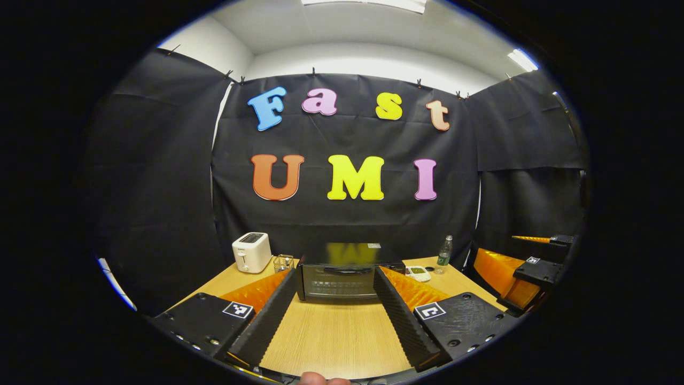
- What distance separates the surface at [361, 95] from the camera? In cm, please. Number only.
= 86.6
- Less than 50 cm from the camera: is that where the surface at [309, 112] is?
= No.
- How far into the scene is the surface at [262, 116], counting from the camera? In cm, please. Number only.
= 82.8
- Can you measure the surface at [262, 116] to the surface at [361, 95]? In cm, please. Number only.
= 61.4
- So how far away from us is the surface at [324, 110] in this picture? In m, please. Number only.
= 0.865
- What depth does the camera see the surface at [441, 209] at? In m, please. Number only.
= 0.889
